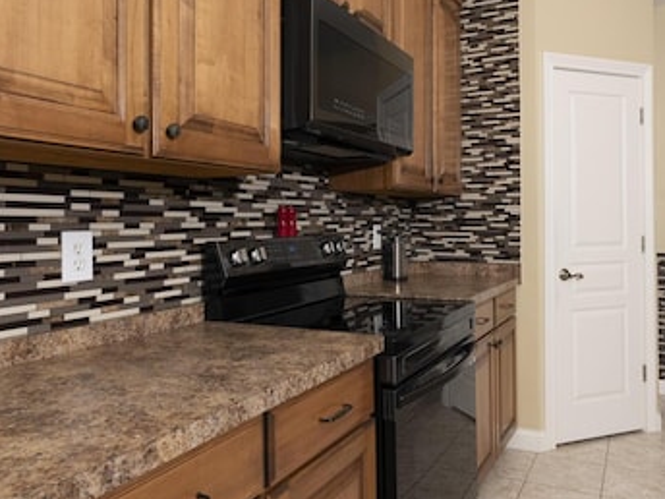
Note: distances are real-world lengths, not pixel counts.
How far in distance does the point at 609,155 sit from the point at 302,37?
221cm

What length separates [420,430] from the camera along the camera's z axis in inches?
62.4

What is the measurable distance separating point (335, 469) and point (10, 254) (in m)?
0.85

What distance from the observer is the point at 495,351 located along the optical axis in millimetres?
2516

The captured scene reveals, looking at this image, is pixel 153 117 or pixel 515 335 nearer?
pixel 153 117

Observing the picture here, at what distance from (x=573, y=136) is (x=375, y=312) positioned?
1.79 m

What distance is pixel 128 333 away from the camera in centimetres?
149

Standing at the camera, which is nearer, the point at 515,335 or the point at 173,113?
the point at 173,113

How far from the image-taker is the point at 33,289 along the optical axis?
1.30 m

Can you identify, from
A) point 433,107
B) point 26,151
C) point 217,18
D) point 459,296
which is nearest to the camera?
point 26,151

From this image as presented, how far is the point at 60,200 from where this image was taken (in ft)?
4.43

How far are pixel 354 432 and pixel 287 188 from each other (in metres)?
1.13

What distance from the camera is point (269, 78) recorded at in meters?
1.47

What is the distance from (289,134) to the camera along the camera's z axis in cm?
164

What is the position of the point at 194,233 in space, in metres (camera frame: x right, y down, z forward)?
(-0.41, -0.06, 1.74)

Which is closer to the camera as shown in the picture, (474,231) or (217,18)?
(217,18)

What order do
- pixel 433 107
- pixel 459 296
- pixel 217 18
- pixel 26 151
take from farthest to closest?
pixel 433 107, pixel 459 296, pixel 217 18, pixel 26 151

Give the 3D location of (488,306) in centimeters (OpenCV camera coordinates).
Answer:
(70, 25, 241)

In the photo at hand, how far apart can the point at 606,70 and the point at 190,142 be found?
2622 mm

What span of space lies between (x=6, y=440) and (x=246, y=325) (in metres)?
0.84

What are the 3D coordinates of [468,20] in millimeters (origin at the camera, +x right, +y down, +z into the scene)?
(794, -1324, 3054)

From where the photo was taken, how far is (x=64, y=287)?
1366 millimetres

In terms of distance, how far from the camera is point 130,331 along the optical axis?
149 cm
